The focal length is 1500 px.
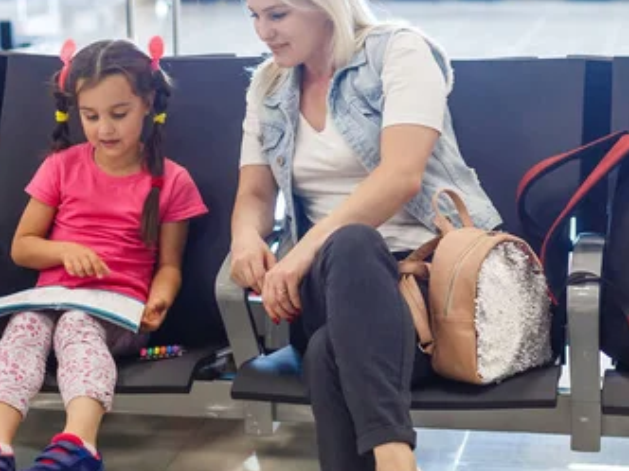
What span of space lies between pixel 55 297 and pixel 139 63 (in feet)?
1.55

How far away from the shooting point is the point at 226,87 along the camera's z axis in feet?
9.80

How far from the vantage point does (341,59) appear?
2.58 meters

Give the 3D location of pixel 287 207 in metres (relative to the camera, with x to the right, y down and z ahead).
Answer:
(-0.05, -0.05, 2.67)

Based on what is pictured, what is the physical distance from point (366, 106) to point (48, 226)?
2.26 feet

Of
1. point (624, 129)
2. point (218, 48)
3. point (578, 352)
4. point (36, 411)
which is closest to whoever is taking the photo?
point (578, 352)

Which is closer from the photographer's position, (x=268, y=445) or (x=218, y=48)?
(x=268, y=445)

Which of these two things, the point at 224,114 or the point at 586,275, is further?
the point at 224,114

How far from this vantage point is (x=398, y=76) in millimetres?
2516

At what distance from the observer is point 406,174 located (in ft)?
8.09

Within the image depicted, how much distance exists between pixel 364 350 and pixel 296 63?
0.65m

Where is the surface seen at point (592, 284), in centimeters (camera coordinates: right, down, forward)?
(44, 8, 239)

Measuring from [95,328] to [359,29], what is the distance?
0.69 metres

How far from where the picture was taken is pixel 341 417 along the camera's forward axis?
2161 mm

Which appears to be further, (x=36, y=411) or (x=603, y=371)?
(x=36, y=411)

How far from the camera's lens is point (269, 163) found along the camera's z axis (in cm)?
270

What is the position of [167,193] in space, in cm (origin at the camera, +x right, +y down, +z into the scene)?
(-28, -8, 284)

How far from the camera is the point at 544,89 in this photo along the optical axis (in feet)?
9.26

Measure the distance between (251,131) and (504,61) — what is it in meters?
0.52

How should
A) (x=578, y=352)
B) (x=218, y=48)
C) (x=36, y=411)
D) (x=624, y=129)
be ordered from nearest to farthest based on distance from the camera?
1. (x=578, y=352)
2. (x=624, y=129)
3. (x=36, y=411)
4. (x=218, y=48)

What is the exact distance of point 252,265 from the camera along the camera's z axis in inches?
98.3

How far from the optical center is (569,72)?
2.82m

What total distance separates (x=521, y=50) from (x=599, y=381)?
862 cm
